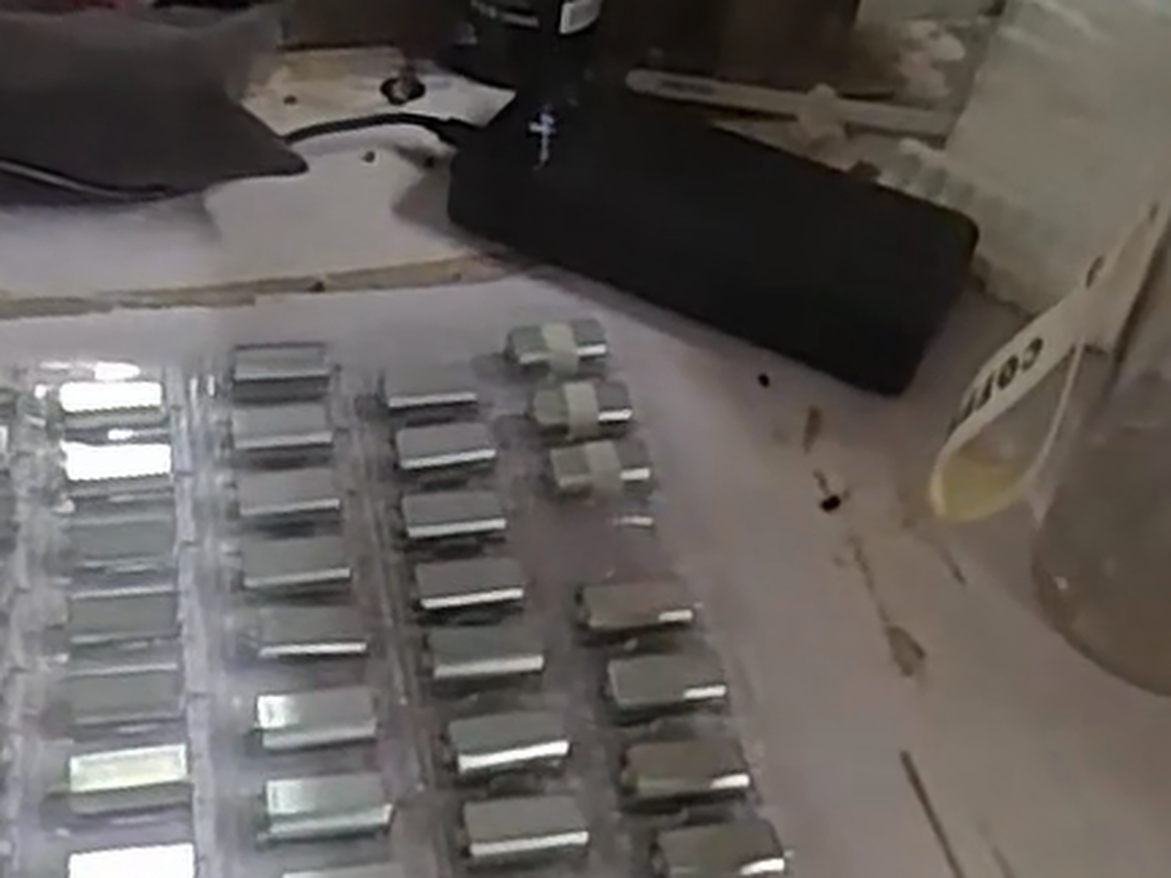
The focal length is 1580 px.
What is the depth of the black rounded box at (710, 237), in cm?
51.1
